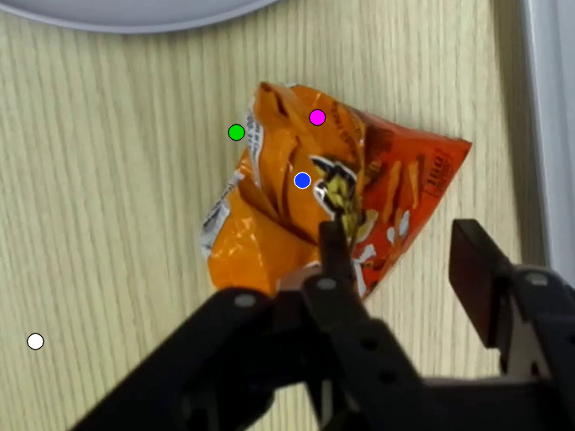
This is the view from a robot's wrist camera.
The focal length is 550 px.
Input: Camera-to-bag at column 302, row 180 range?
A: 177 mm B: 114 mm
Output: A
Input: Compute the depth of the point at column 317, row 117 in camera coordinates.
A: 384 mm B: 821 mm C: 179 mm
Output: C
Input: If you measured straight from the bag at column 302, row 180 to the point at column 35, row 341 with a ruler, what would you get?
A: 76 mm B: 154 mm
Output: B
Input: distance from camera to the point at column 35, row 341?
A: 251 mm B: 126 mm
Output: A
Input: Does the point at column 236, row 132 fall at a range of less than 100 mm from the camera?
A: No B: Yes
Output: A
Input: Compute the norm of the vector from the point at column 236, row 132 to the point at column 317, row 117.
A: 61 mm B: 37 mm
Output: A
